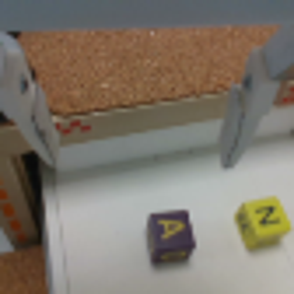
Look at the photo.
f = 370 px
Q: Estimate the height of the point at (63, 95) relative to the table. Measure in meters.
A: 0.000 meters
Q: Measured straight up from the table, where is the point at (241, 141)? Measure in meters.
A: 0.096 meters
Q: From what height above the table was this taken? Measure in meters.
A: 0.235 meters
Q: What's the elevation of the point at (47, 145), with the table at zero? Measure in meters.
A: 0.078 meters
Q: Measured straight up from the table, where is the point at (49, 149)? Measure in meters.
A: 0.074 meters
